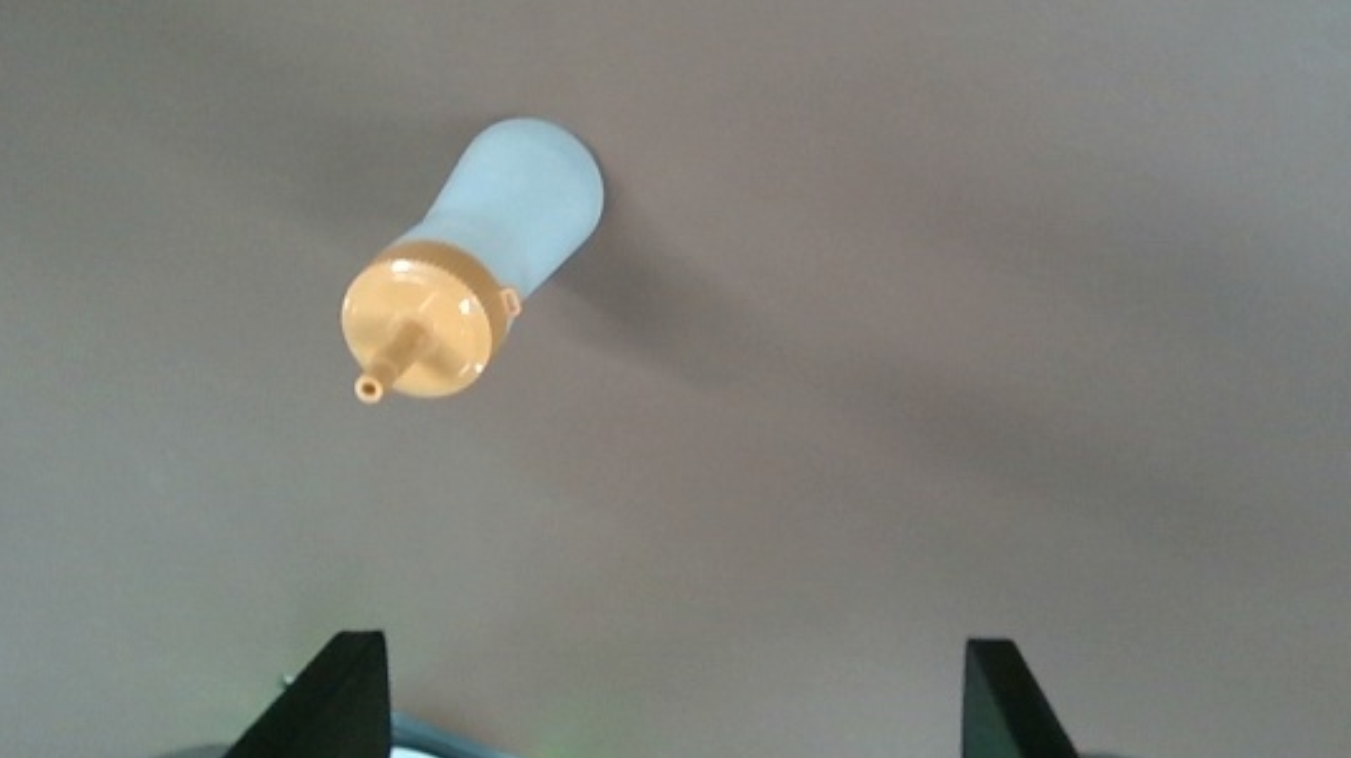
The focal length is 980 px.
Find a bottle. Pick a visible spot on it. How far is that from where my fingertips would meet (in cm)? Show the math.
Where the fingertips would meet: pixel (684, 658), depth ≈ 16.4 cm
Bottle: pixel (429, 310), depth ≈ 32.9 cm
Forward = object depth - fingertip depth = 32.9 - 16.4 = 16.5 cm
Right of the fingertips ≈ -9.6 cm
Down from the fingertips ≈ -5.6 cm
Straight-line distance = √(forward² + right² + down²) = √(16.5² + (-9.6)² + (-5.6)²) = 19.9 cm
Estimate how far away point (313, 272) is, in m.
0.508
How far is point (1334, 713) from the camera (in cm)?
56.8
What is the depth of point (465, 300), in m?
0.328
